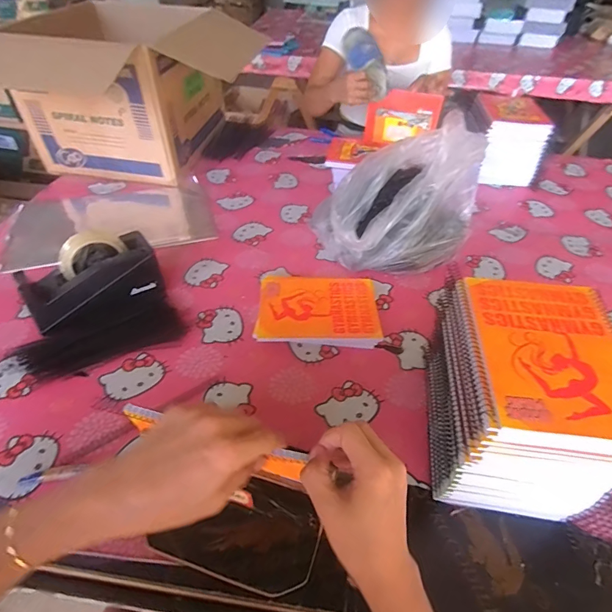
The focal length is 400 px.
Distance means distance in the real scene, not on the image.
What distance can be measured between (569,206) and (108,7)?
1396 mm

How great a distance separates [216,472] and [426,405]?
1.219 feet

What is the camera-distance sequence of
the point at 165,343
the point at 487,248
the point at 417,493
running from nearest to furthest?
1. the point at 417,493
2. the point at 165,343
3. the point at 487,248

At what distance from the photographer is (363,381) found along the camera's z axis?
1.982 ft

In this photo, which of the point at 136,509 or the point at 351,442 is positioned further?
the point at 351,442

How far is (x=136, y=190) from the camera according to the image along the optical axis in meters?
1.03

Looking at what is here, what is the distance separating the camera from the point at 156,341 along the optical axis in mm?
656

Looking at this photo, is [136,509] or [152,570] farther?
[152,570]

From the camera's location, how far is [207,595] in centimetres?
42.8

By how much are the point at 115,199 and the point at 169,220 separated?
142 millimetres

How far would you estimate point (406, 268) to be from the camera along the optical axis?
31.07 inches

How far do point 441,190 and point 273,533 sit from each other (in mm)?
625

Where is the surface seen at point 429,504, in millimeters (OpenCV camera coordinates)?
(152, 244, 476)

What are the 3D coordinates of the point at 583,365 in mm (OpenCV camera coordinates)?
(269, 58, 373)

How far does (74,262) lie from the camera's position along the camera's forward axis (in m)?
0.66

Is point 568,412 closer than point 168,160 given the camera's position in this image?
Yes

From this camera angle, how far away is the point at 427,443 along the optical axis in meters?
0.53

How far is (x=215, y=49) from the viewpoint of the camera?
39.45 inches

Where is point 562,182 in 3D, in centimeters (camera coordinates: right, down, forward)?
(71.8, -34.4, 108.9)

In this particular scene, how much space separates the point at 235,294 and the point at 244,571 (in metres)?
0.44

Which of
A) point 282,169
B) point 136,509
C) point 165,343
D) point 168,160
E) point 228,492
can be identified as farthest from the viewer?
point 282,169

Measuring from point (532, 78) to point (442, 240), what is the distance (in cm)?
180.4

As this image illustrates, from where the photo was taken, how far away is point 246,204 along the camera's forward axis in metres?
0.98
